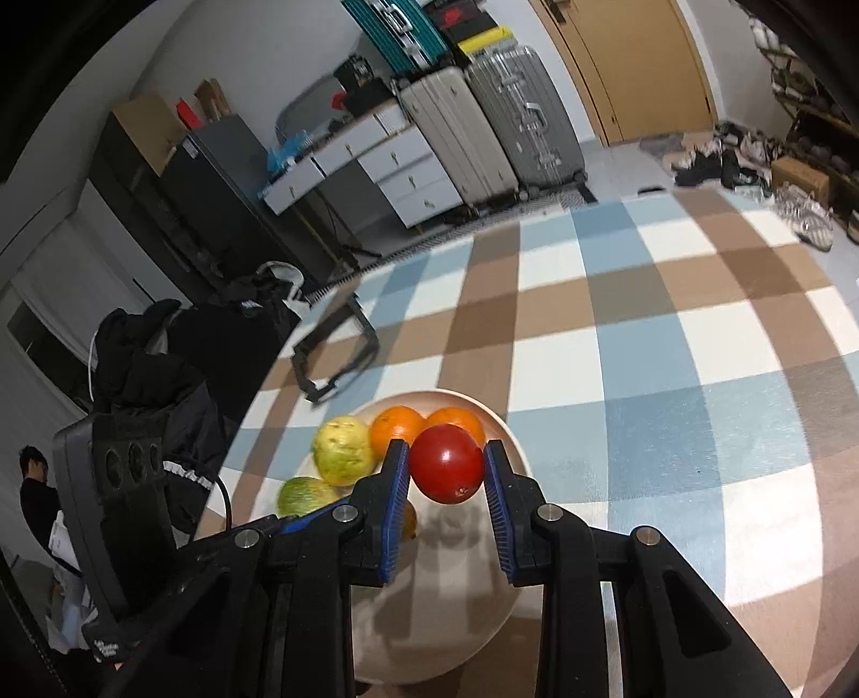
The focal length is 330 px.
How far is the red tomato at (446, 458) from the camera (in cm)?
12.9
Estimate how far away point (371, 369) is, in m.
0.359
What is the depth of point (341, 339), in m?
0.445
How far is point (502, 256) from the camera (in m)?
0.373
